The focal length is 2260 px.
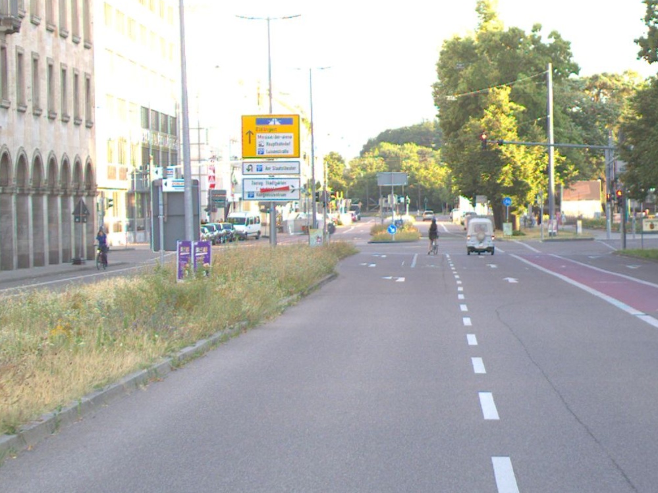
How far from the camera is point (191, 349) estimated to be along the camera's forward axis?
81.1 feet

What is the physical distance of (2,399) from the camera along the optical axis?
15.8 metres

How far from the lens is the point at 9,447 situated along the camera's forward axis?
14.6m

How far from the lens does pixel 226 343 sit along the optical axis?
2781 centimetres

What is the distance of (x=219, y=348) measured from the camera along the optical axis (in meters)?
26.7

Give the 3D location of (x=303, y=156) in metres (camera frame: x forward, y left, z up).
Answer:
(76.29, 0.84, 3.01)

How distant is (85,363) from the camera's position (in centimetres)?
2101

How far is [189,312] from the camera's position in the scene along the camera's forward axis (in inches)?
1093

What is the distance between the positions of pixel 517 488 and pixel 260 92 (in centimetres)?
6317

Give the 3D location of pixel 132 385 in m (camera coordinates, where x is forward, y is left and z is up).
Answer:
(20.10, 1.74, -1.23)

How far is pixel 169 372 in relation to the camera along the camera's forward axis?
72.8 feet

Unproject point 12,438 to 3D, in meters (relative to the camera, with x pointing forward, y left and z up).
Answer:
(14.97, 2.09, -1.26)

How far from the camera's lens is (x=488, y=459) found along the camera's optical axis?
15.2 metres
